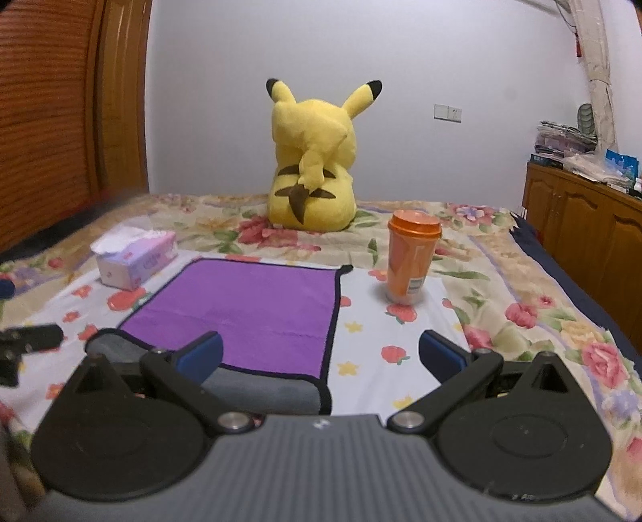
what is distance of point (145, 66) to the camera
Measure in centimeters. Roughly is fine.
around 146 cm
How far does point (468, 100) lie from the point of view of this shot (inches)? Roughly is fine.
around 56 in
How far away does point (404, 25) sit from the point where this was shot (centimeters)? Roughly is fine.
around 126 cm
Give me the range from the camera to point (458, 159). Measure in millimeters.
around 1579 mm
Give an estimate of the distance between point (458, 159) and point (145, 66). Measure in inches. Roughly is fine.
around 87 in
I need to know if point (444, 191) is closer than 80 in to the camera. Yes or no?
yes
